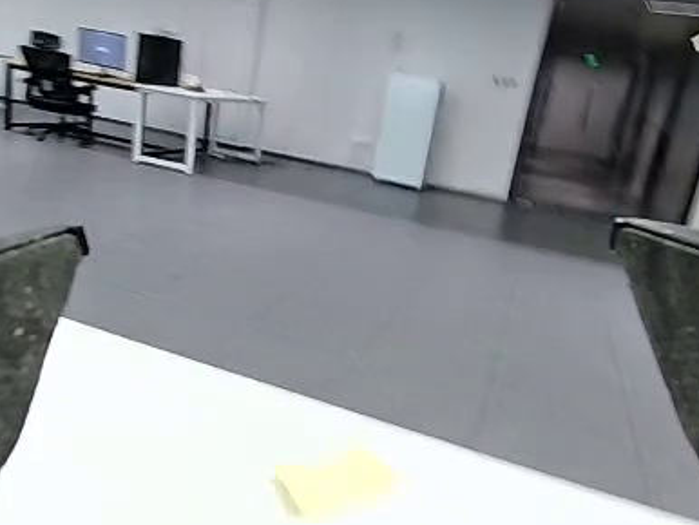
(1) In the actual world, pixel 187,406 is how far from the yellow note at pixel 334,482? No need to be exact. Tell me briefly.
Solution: Between pixel 187,406 and the yellow note at pixel 334,482, the distance is 152mm.
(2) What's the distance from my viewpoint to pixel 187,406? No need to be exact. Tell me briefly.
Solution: The range from the camera to pixel 187,406 is 502mm.
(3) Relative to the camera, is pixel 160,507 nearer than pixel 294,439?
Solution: yes
